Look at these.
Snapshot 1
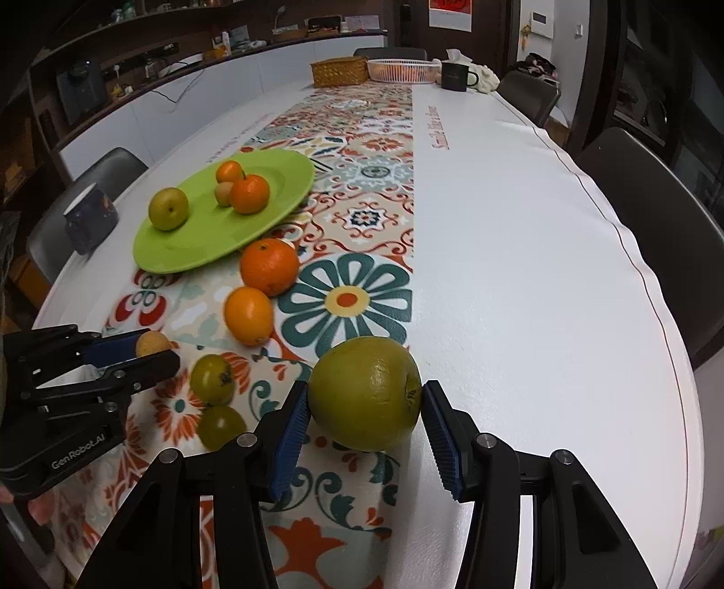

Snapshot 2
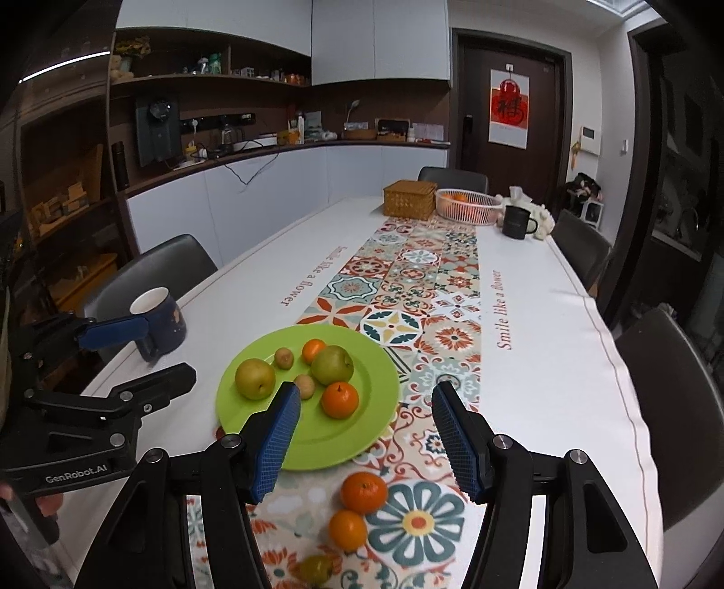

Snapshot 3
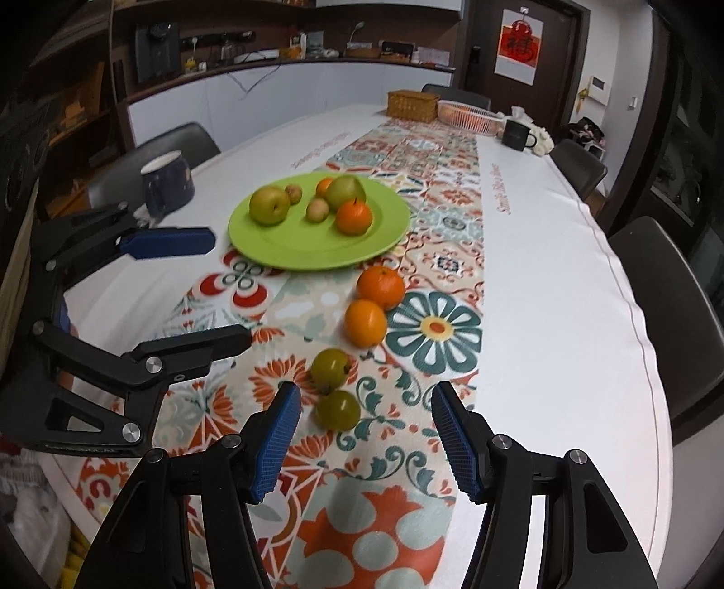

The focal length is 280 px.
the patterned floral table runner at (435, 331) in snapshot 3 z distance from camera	236 millimeters
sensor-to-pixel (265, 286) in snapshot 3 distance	260 millimeters
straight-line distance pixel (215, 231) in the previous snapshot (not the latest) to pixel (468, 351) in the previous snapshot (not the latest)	1183 millimeters
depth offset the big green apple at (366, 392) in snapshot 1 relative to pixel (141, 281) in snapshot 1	-117 millimeters
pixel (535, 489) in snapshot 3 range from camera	62 millimeters
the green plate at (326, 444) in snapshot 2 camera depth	257 millimeters
